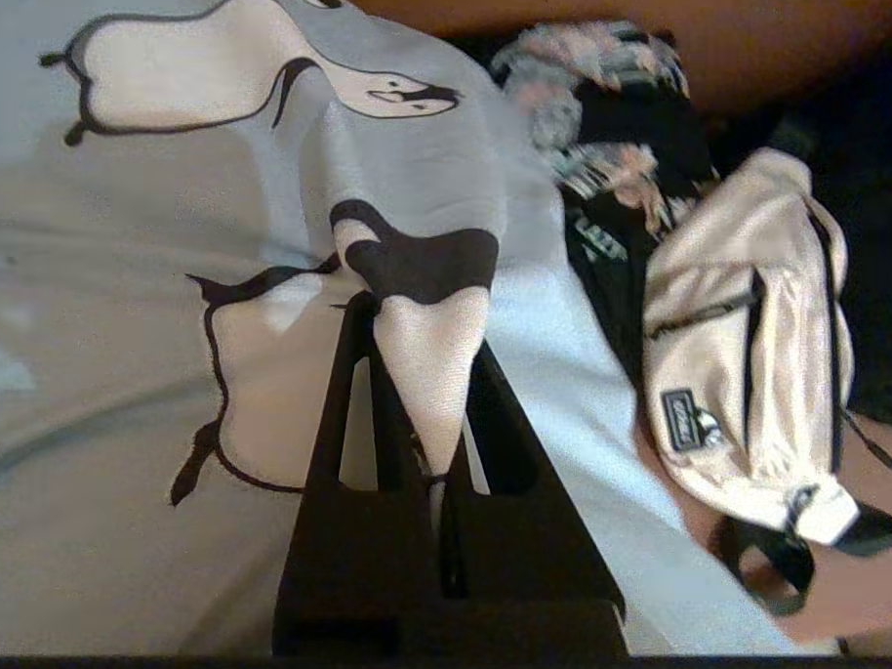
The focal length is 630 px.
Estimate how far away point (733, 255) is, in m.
0.461
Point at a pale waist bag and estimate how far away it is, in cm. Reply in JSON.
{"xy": [746, 330], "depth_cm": 45.1}
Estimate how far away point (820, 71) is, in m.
0.516
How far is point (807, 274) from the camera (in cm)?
44.6
